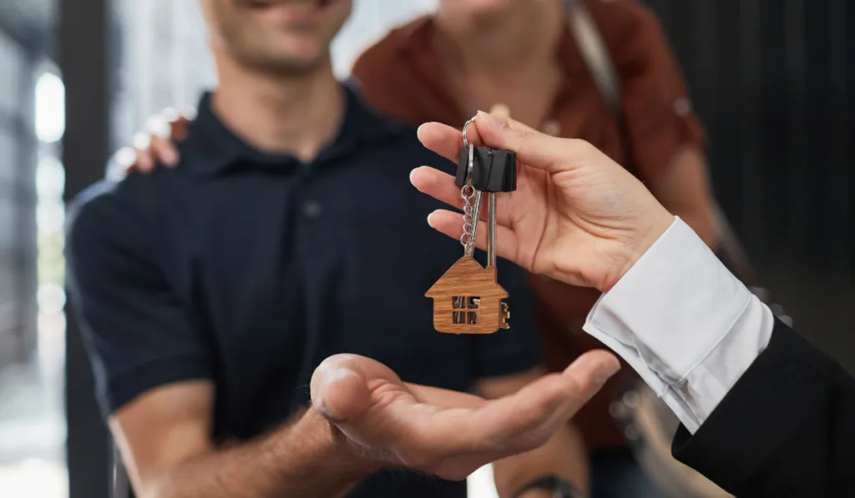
Width-wise, the metal chain at <468, 200> comes in at eight millimetres.
From the look of it, the metal chain at <468, 200> is six hundred thirty-nine millimetres from the camera.
To fit around the white shirt cuff, the fingers should spread eighty millimetres.
The maximum extent of the metal chain at <468, 200> is roughly seventy-four millimetres.
